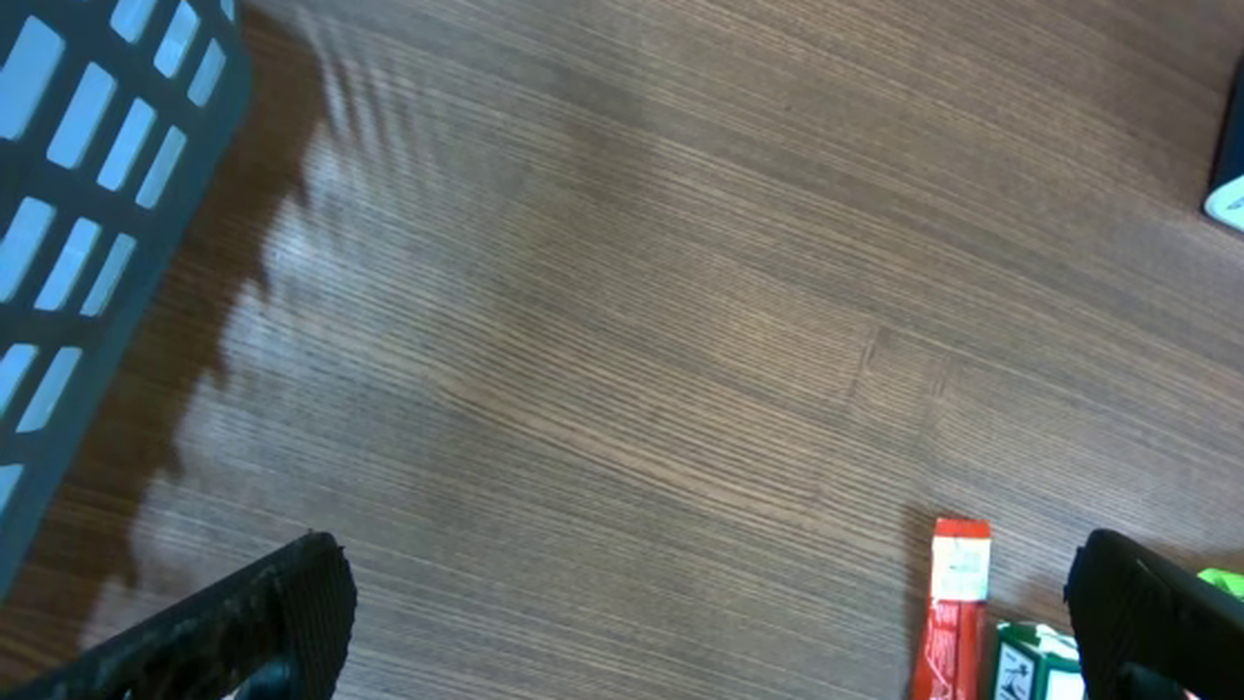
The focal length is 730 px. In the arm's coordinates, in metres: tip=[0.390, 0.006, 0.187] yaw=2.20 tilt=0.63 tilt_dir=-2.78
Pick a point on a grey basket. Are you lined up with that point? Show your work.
Grey basket: pixel (125, 72)
Spot straight below the gripper: (616, 474)
Gap right in the image ≈ -0.141 m
Gap up in the image ≈ 0.112 m
Image right, in the arm's axes = (cos(yaw), sin(yaw)) = (cos(2.20), sin(2.20)) = (-0.589, 0.808)
Image up, in the arm's axes = (-sin(yaw), cos(yaw)) = (-0.808, -0.589)
Move = gap right × image right + gap up × image up = -0.141 × (-0.589, 0.808) + 0.112 × (-0.808, -0.589) = (-0.007, -0.180) m
New position = tip + move = (0.390, 0.006) + (-0.007, -0.180) = (0.383, -0.174) m
Distance to move = √((-0.007)² + (-0.180)²) = 0.180 m
Lined up (within 0.02 m)? 0.180 ≥ 0.02, so no
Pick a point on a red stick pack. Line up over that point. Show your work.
Red stick pack: pixel (948, 658)
Spot straight below the gripper: (616, 474)
Gap right in the image ≈ 0.141 m
Gap up in the image ≈ -0.078 m
Image right, in the arm's axes = (cos(yaw), sin(yaw)) = (cos(2.20), sin(2.20)) = (-0.589, 0.808)
Image up, in the arm's axes = (-sin(yaw), cos(yaw)) = (-0.808, -0.589)
Move = gap right × image right + gap up × image up = 0.141 × (-0.589, 0.808) + (-0.078) × (-0.808, -0.589) = (-0.020, 0.160) m
New position = tip + move = (0.390, 0.006) + (-0.020, 0.160) = (0.370, 0.166) m
Distance to move = √((-0.020)² + 0.160²) = 0.161 m
Already lined up (within 0.02 m)? 0.161 ≥ 0.02, so no
